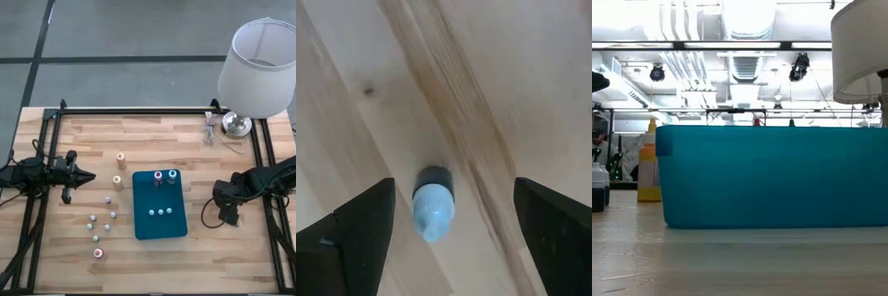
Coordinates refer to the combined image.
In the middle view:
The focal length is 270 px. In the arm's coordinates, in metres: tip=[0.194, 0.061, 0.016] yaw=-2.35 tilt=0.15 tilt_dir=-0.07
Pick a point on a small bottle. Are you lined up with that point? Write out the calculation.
Small bottle: at (432, 204)
Where the gripper would land: (461, 170)
Offset right in the image ≈ -0.010 m
Offset up in the image ≈ -0.001 m
Image right, in the arm's axes = (cos(yaw), sin(yaw)) = (cos(-2.35), sin(-2.35)) = (-0.703, -0.711)
Image up, in the arm's axes = (-sin(yaw), cos(yaw)) = (0.711, -0.703)
Move = offset right × image right + offset up × image up = -0.010 × (-0.703, -0.711) + (-0.001) × (0.711, -0.703) = (0.006, 0.008) m
Goal = tip + move = (0.194, 0.061) + (0.006, 0.008) = (0.200, 0.069) m
Length of the move = √(0.006² + 0.008²) = 0.010 m
Lined up (within 0.02 m)? 0.010 < 0.02, so yes
